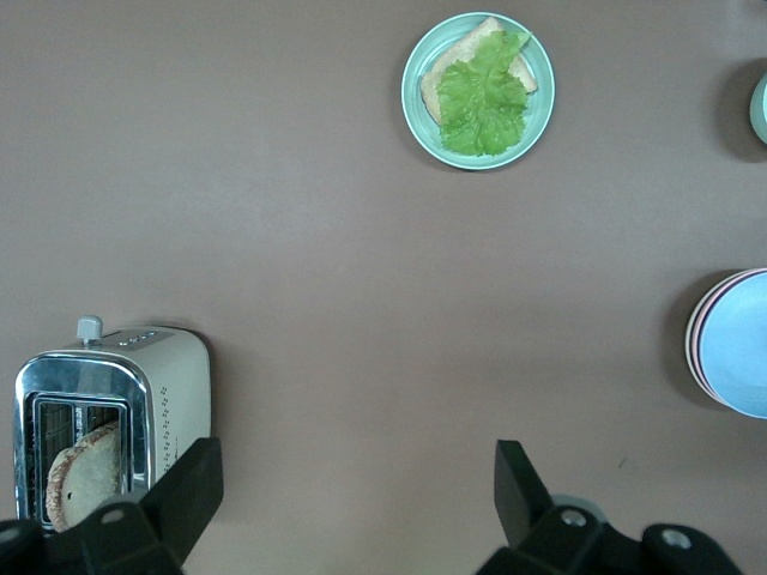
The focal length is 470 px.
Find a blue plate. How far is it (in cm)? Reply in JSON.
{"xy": [734, 334], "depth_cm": 62.7}
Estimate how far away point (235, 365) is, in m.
0.663
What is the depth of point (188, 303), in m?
0.656
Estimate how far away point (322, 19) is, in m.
0.618
